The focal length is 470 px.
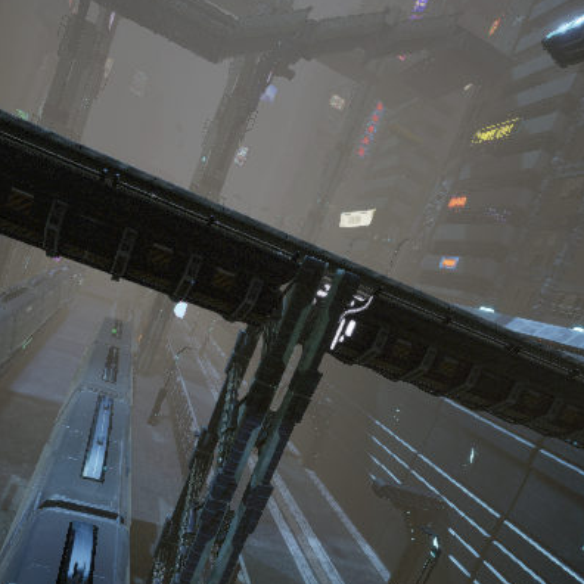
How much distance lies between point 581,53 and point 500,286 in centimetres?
2088

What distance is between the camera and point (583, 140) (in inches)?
1646

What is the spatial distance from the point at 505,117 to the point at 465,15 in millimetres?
26117

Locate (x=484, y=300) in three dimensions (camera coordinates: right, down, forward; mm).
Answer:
(15447, 1033, 41192)

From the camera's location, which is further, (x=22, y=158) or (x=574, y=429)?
(x=574, y=429)

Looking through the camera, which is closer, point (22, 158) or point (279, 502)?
point (22, 158)

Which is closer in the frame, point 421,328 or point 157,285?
point 157,285

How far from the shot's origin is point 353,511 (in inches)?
1094

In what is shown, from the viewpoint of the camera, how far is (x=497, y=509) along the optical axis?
2010 cm

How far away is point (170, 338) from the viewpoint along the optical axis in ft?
200

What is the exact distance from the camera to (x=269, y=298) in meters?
9.95

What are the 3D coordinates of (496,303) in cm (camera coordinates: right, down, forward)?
(1601, 125, 4029)

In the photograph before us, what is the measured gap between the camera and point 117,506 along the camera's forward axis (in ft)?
41.3

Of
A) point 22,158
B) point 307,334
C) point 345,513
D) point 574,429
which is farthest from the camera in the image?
point 345,513

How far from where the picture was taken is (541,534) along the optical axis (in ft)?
58.7

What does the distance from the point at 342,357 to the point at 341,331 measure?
0.74 m

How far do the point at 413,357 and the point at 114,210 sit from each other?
7289mm

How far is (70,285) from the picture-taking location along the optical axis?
161 feet

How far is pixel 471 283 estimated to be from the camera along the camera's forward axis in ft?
138

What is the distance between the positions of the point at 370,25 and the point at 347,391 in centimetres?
3312

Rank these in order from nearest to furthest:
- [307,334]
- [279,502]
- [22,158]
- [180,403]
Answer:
[22,158] → [307,334] → [279,502] → [180,403]

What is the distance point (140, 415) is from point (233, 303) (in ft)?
76.1

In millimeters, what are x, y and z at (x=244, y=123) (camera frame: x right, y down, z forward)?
(-4761, -15205, 45362)
